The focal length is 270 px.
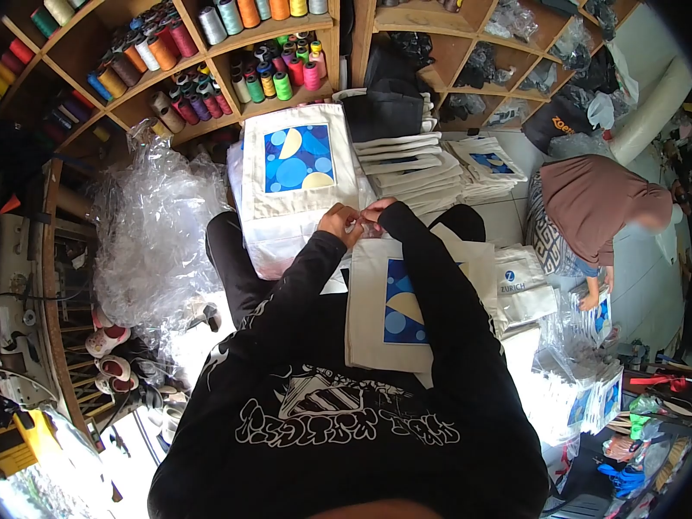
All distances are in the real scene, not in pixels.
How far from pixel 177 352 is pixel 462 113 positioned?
5.710ft

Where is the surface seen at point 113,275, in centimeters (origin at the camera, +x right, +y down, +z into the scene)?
(-73.3, 4.8, 60.1)

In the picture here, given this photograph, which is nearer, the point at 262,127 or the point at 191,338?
the point at 262,127

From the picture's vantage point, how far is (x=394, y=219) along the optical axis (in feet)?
1.58

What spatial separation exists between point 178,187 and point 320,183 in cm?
45.8

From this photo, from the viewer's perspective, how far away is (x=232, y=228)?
0.54 metres

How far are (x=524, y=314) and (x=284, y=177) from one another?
2.587ft

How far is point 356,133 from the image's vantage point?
29.27 inches

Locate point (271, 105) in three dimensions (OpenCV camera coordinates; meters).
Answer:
(-0.240, -0.514, 0.751)

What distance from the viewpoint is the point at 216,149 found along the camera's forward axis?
985mm

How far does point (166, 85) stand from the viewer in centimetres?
62.1

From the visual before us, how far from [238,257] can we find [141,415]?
1.30m

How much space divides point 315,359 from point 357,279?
161 millimetres

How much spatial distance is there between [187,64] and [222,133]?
56.6 centimetres

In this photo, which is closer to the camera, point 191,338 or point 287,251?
point 287,251

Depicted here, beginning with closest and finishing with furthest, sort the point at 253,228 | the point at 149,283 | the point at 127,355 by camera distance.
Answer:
the point at 253,228 < the point at 149,283 < the point at 127,355

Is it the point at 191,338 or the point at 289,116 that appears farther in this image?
the point at 191,338

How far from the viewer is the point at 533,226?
99.6 cm

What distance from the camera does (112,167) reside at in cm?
57.0

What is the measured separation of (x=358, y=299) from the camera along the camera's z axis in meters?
0.46

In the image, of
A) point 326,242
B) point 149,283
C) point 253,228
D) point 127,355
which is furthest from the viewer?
point 127,355

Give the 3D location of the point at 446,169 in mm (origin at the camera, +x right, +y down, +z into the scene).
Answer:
(328, -291, 783)

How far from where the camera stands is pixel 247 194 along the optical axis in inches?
21.31
